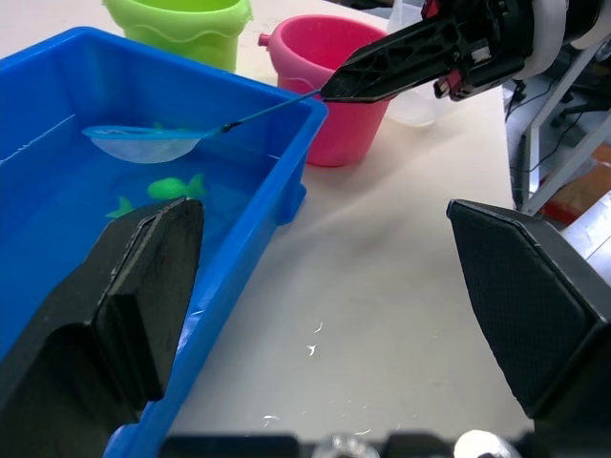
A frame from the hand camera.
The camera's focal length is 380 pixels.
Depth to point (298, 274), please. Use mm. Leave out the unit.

248

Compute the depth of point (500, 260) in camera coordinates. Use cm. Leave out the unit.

7.5

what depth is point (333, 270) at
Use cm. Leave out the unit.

25.6

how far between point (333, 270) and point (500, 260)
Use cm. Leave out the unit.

18.3

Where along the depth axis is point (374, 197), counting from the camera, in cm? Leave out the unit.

31.5

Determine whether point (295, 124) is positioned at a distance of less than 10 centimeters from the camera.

No

